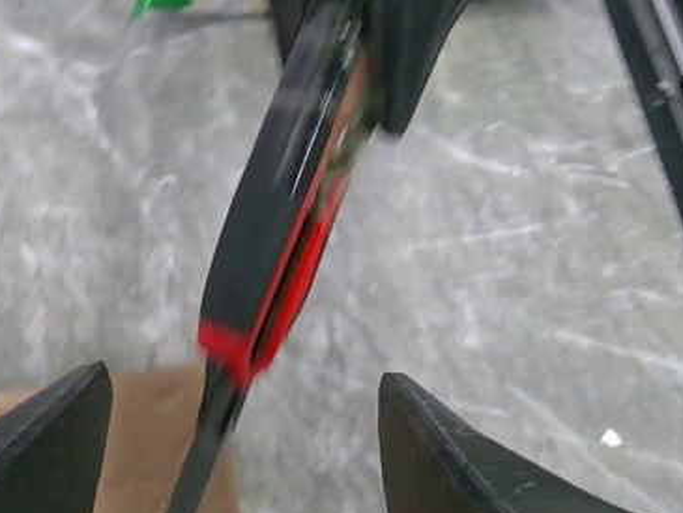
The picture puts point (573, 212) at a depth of 16.5 in.
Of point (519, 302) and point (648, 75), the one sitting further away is point (648, 75).
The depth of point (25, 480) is 3.8 in.
